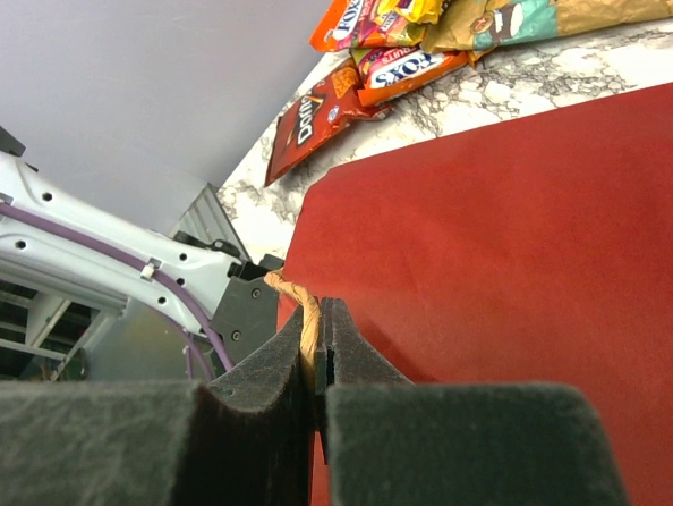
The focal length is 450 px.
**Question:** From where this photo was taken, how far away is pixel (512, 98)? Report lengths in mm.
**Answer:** 466 mm

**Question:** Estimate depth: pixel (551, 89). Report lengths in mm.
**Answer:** 439 mm

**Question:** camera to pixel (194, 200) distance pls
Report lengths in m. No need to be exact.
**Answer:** 0.86 m

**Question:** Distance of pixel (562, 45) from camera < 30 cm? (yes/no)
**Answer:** no

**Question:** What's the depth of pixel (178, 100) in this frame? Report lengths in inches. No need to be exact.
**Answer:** 29 in

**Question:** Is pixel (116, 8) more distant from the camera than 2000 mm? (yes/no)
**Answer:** no

